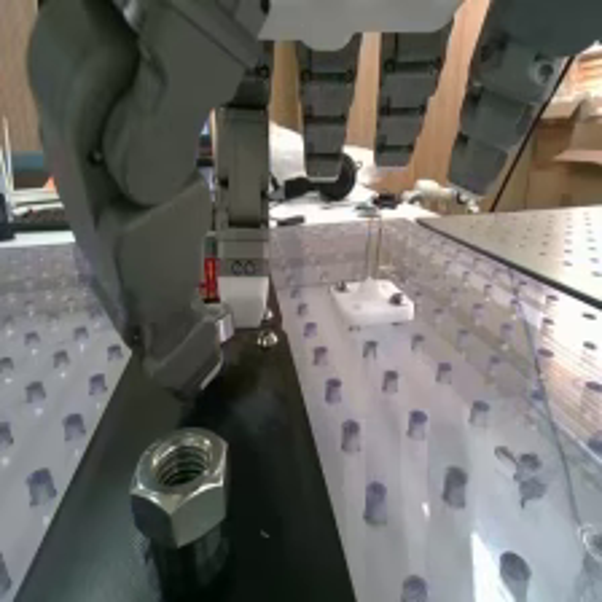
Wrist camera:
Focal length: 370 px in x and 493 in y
the metal hex nut at (x=178, y=493), width
I need it in inches.
About 0.7in.
Work out how far the metal hex nut at (x=178, y=493) is from the camera's viewpoint. I need it in inches.
About 2.8in.
